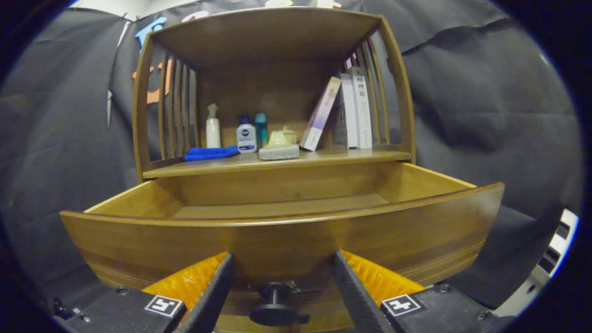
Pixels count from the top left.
I want to know how far pixel column 159, row 112 is from pixel column 190, row 52. Answer in inches. Digits only. 9.7
Who's farther from the camera here, pixel column 427, row 140 or pixel column 278, row 189? pixel column 427, row 140
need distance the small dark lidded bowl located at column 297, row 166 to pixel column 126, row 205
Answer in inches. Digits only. not in this picture
Camera distance of the blue cloth, in inches? Digits only. 20.5
